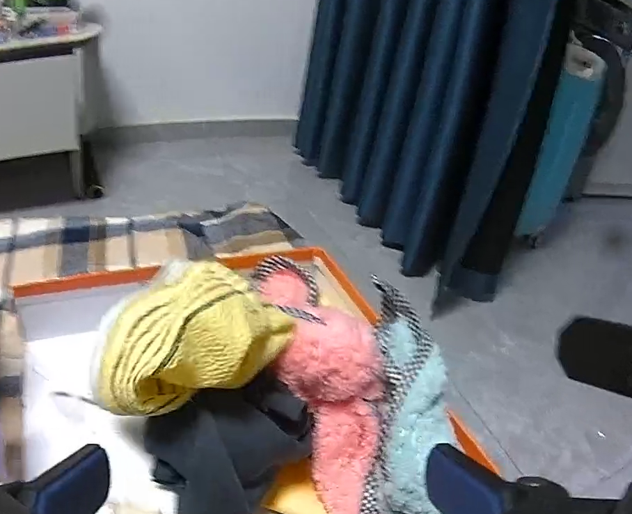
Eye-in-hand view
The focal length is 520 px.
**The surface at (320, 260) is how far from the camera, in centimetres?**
40.0 centimetres

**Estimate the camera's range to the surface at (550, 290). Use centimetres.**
134.3 centimetres

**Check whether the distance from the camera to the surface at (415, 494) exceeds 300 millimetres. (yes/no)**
No

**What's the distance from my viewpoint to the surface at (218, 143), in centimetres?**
177.7 centimetres

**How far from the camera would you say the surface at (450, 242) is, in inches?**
43.5 inches

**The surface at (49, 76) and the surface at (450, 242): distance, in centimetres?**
97.0 centimetres

